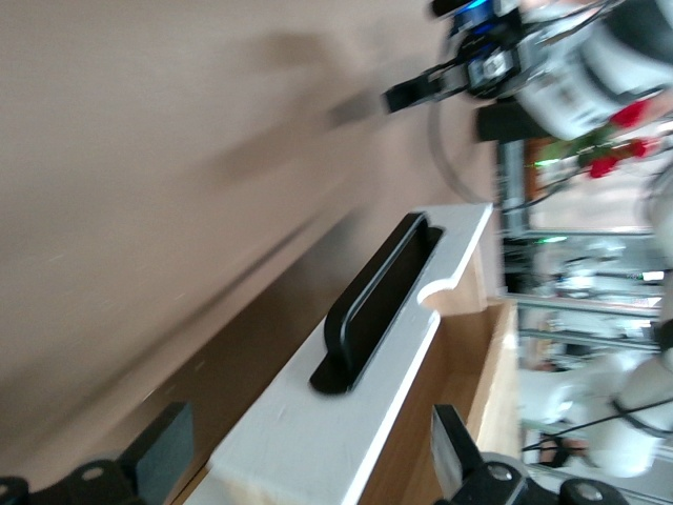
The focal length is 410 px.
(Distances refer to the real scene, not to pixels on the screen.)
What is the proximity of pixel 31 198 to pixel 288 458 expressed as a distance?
0.677ft

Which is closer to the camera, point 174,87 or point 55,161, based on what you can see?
point 55,161

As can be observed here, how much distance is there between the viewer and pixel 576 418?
34.42 inches

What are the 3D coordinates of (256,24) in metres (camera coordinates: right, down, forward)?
(-0.078, -0.216, 0.376)

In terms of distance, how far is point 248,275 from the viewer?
0.384m

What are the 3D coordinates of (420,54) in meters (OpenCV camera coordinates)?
(0.141, -0.356, 0.712)

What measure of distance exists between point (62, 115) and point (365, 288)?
0.215 m

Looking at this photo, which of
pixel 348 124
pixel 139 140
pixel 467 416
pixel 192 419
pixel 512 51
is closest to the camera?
pixel 139 140

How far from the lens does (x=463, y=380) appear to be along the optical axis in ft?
1.548

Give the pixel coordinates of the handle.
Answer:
[374,305]

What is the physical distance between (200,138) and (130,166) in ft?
0.218

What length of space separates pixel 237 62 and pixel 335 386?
0.955ft

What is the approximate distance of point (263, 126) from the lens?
391 millimetres

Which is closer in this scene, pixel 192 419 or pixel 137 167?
pixel 137 167

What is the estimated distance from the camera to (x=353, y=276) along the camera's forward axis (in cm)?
55.0

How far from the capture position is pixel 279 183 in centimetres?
41.3

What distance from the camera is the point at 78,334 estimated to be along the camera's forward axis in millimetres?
259

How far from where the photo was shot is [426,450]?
1.323 ft
